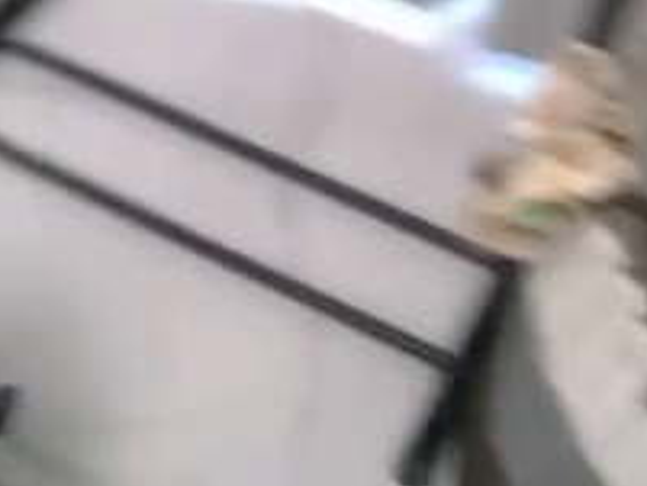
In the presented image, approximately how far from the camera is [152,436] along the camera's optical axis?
107.2 cm

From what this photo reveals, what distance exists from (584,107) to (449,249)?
575mm

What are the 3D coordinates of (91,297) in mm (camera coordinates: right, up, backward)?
(-256, -58, -1145)

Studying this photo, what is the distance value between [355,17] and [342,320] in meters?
0.458

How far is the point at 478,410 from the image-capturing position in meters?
1.004

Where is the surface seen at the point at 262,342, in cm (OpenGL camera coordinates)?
(-6.8, -10.6, -113.9)

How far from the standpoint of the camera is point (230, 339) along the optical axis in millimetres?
1137

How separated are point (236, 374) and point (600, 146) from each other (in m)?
0.555

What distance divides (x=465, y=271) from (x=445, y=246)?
0.038 metres

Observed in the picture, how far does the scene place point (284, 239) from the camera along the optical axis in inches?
47.66

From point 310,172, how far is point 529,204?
596mm

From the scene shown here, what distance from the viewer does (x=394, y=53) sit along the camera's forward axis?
137.0 centimetres

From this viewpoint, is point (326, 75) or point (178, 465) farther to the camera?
point (326, 75)

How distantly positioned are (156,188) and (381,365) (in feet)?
1.111

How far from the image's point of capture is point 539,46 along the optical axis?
4.423 feet

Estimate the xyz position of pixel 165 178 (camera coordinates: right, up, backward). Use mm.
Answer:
(-190, 79, -1240)

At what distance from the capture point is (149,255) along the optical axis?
117.9 cm

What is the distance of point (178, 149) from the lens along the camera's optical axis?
1.261 metres

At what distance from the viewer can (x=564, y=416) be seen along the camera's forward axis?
77.4cm

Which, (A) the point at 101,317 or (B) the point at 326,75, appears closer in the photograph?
(A) the point at 101,317
